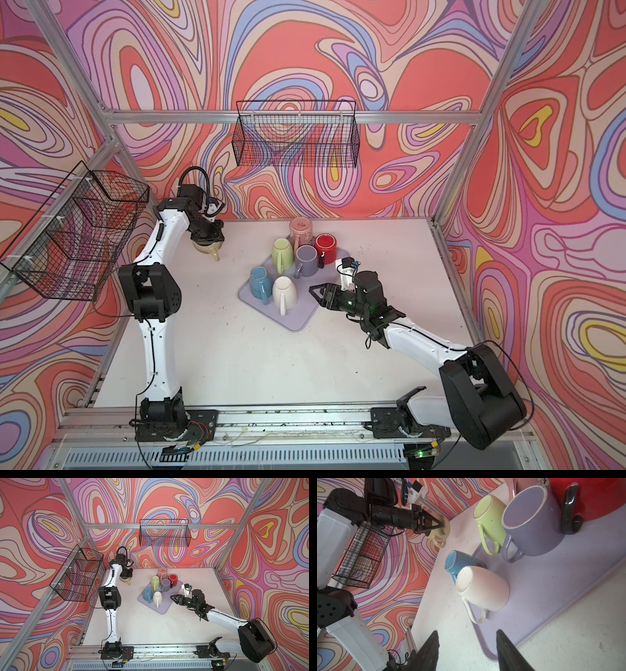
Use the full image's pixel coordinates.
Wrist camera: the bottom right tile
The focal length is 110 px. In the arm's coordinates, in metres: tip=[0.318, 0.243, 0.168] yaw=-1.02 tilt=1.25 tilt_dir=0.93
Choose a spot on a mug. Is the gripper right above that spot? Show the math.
Mug: pixel (442, 529)
Going straight down, the gripper lands at: (533, 643)
Error right in the picture ≈ -0.163 m
Error up in the picture ≈ 0.356 m
Picture right, in the arm's axes = (cos(yaw), sin(yaw)) = (cos(-1.02), sin(-1.02)) = (0.523, -0.852)
Picture up, in the arm's axes = (-sin(yaw), cos(yaw)) = (0.852, 0.523)
Move = error right × picture right + error up × picture up = -0.163 × (0.523, -0.852) + 0.356 × (0.852, 0.523) = (0.218, 0.325) m
New position = tip + move = (0.318, 0.243) + (0.218, 0.325) = (0.536, 0.568) m
Distance to move = √(0.218² + 0.325²) = 0.391 m
Lined up (within 0.02 m)? 0.391 ≥ 0.02, so no
